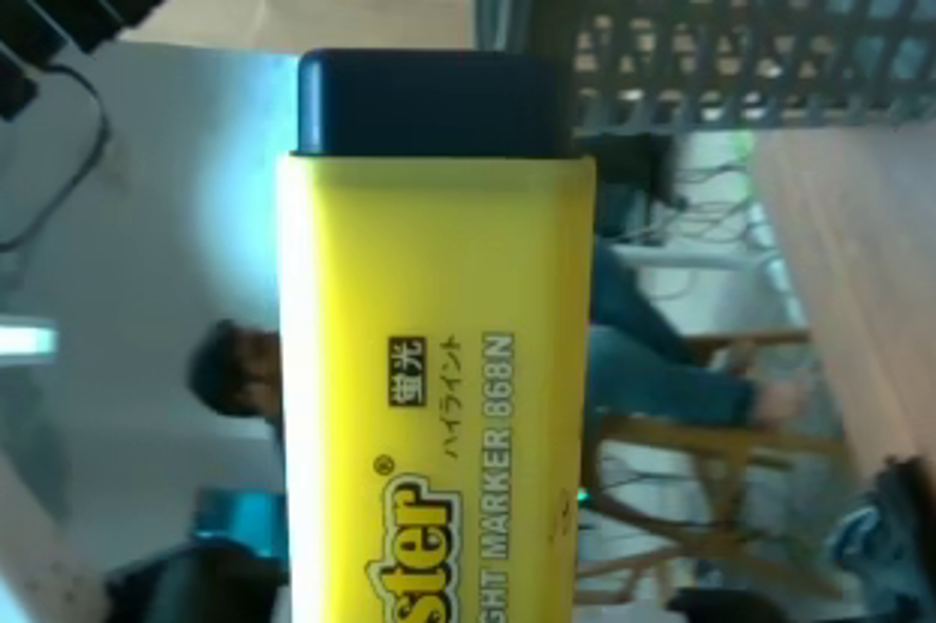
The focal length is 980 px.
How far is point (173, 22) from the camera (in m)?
0.80
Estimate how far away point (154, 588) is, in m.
0.45
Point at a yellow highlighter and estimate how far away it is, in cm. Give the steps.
Location: (434, 185)
Edge pixels: (287, 461), (576, 461)
Apparent size = 576 - 287 = 289 px
Actual size ~ 2.4 cm
Distance = focal length * actual size / apparent size = 980 * 2.4 / 289 = 8.1 cm
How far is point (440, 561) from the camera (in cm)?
8.0
